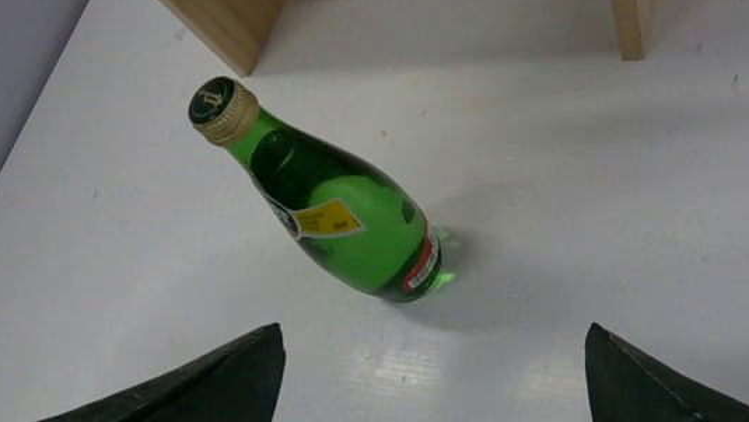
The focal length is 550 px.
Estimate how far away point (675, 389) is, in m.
0.097
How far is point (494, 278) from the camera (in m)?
0.360
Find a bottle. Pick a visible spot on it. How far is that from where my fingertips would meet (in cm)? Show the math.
Where the fingertips would meet: at (431, 341), depth ≈ 14.9 cm
Bottle: at (353, 220), depth ≈ 29.2 cm
Ahead = object depth - fingertip depth = 29.2 - 14.9 = 14.3 cm
Right of the fingertips ≈ -4.6 cm
Down from the fingertips ≈ -4.6 cm
Distance = √(ahead² + right² + down²) = √(14.3² + (-4.6)² + (-4.6)²) = 15.7 cm
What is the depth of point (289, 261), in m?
0.437
